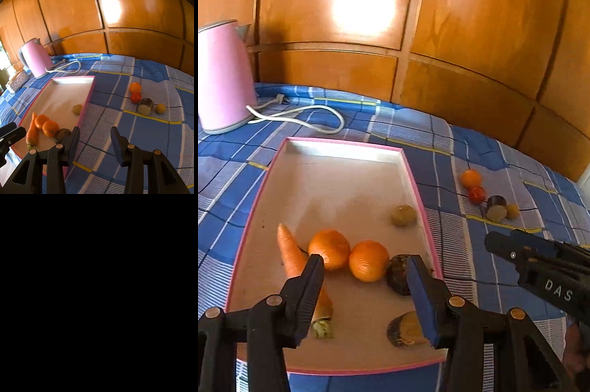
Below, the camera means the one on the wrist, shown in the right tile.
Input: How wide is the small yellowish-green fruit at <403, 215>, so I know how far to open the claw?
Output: 0.032 m
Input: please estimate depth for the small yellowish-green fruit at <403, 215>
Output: 0.249 m
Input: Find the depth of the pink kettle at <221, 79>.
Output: 0.295 m
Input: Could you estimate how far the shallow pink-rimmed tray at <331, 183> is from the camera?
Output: 0.292 m
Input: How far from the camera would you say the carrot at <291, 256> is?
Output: 0.184 m
